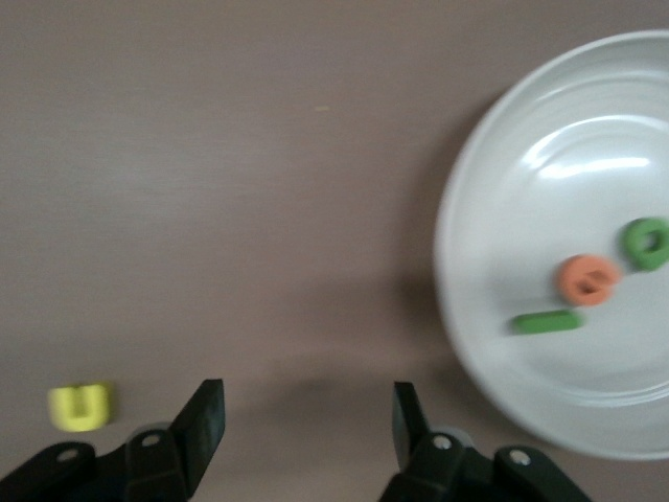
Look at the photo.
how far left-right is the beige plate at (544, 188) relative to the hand 11.6 cm to the right
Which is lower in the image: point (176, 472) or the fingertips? point (176, 472)
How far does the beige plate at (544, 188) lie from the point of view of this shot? 20.4 cm
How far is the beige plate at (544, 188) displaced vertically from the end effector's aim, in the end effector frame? 8.7 cm up
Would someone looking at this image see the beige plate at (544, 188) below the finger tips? no
